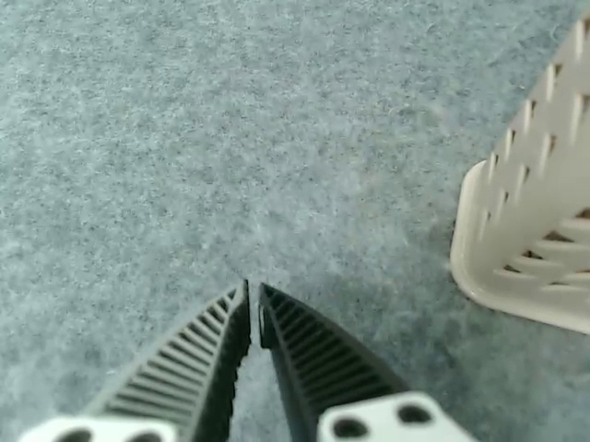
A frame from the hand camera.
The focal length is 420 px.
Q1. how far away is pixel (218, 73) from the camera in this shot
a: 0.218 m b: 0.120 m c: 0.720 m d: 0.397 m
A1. a: 0.218 m

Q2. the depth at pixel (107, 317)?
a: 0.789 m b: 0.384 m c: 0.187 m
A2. c: 0.187 m

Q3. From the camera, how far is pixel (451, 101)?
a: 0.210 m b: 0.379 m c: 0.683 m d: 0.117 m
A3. a: 0.210 m

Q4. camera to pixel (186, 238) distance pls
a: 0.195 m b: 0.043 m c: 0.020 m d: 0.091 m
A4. a: 0.195 m

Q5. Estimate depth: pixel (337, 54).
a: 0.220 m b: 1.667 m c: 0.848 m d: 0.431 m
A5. a: 0.220 m

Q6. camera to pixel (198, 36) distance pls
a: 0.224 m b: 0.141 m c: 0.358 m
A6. a: 0.224 m

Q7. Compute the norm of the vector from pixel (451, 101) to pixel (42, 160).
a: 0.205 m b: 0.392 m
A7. a: 0.205 m

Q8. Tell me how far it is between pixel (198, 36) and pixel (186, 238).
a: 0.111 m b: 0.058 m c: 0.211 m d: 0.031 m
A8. a: 0.111 m

